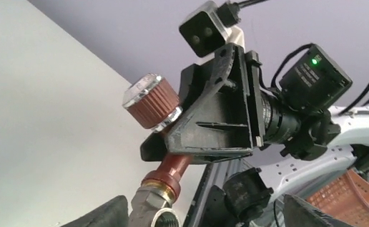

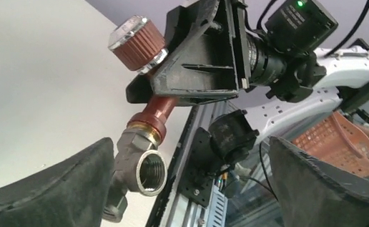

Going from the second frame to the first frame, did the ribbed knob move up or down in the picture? down
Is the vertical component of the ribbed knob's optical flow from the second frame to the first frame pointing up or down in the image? down
